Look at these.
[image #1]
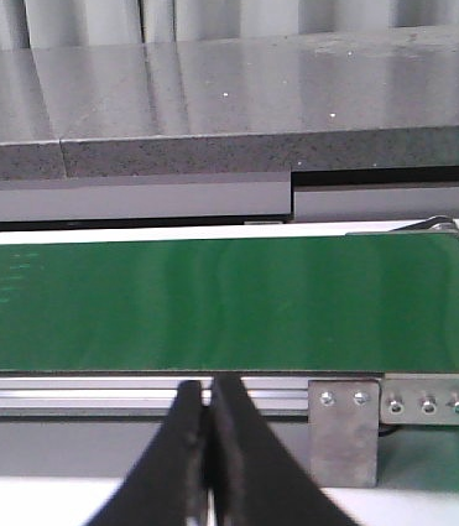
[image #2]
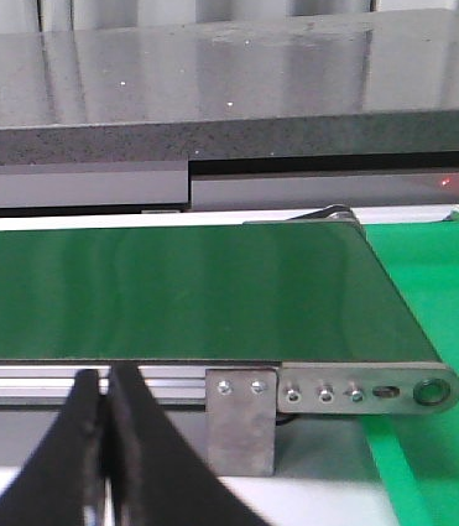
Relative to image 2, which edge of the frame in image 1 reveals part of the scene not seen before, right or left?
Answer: left
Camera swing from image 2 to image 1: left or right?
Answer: left
